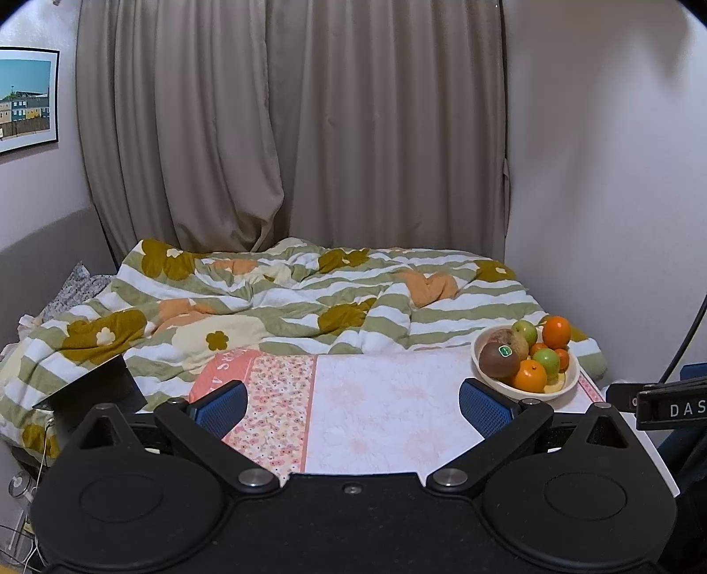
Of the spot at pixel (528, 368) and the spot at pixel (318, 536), the spot at pixel (318, 536) is higher.
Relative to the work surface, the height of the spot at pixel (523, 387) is 1.4 inches.
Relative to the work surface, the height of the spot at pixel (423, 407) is 0.0 inches.
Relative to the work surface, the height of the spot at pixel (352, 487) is 11.5 inches.
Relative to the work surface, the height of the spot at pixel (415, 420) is 0.0 inches.
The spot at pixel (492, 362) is 2.5 inches above the work surface.
